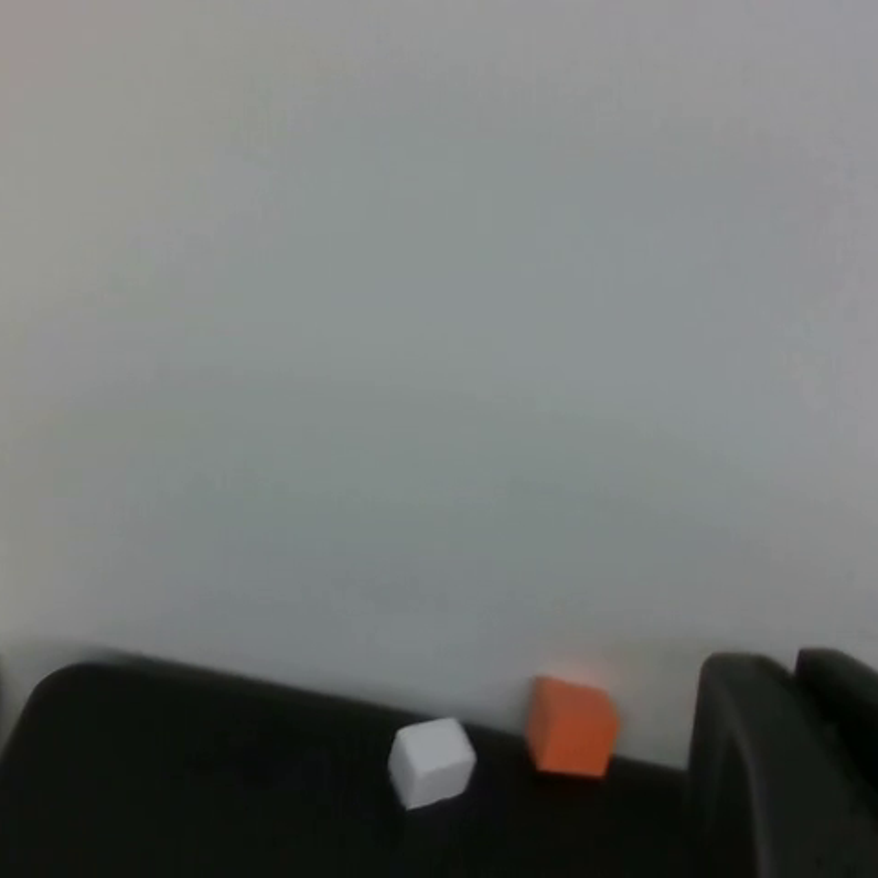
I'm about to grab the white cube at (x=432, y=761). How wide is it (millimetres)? About 48 mm.
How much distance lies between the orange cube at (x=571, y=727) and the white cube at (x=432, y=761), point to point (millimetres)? About 83 mm.
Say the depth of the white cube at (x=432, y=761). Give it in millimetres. About 572 mm.
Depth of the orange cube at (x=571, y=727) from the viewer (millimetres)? About 600 mm.
